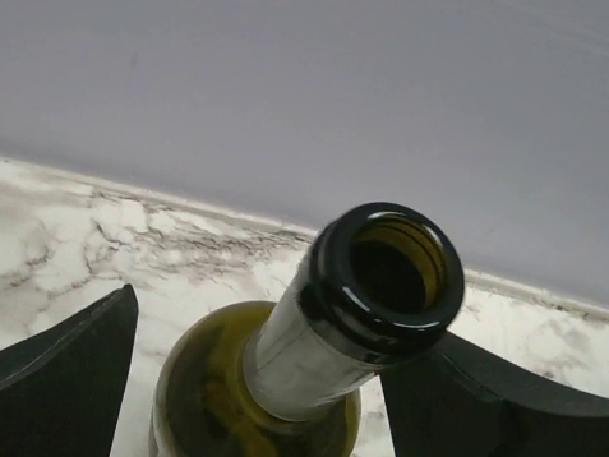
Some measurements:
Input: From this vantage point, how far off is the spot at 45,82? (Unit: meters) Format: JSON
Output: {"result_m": 0.331}
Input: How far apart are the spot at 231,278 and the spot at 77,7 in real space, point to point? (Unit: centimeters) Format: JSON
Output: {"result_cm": 21.6}
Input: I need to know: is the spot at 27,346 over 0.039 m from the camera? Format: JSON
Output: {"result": true}
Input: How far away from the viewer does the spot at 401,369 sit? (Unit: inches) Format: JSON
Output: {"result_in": 4.5}
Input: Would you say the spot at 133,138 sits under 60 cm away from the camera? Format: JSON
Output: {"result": true}
